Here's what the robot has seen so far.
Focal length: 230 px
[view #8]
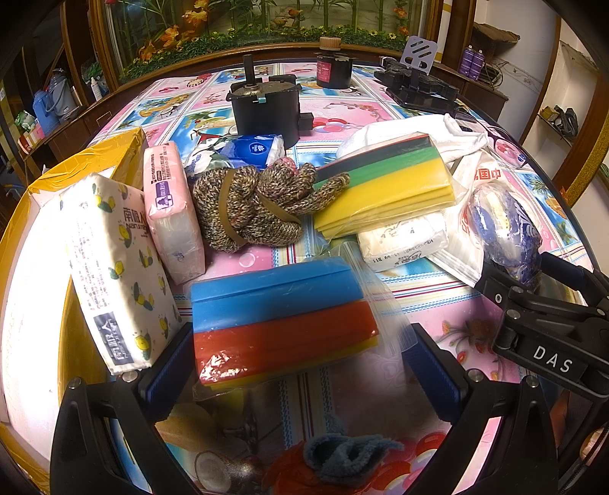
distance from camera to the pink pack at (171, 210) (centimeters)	8.8
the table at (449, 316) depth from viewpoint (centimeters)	11.6
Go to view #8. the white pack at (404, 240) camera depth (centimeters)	11.5
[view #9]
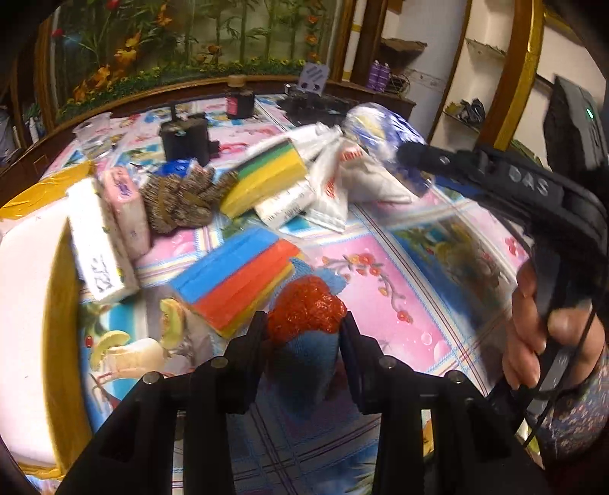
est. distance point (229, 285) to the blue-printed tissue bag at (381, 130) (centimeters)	14.9
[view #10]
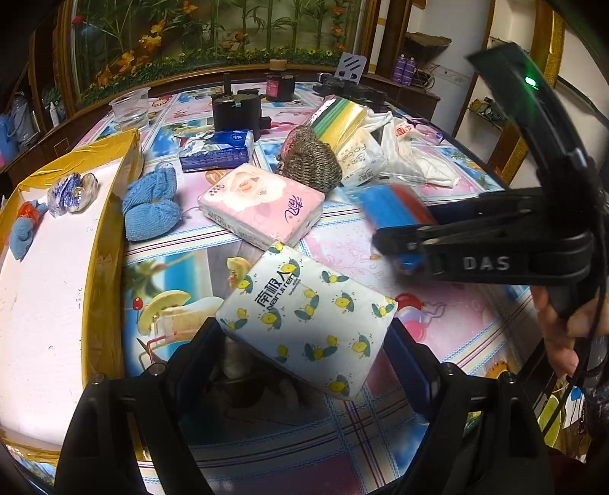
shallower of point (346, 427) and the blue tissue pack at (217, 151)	point (346, 427)
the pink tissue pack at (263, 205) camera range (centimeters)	14.9
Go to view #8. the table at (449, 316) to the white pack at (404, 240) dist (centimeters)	5.6
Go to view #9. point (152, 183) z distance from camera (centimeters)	14.6
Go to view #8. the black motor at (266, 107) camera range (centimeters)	15.6
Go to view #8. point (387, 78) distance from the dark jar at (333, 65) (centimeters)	13.0
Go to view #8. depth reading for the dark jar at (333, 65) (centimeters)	27.1
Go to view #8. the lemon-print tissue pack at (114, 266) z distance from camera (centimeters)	6.0
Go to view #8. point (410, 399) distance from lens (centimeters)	9.4
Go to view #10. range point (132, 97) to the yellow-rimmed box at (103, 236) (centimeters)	31.6
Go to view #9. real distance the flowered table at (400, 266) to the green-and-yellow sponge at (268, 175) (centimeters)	13.3
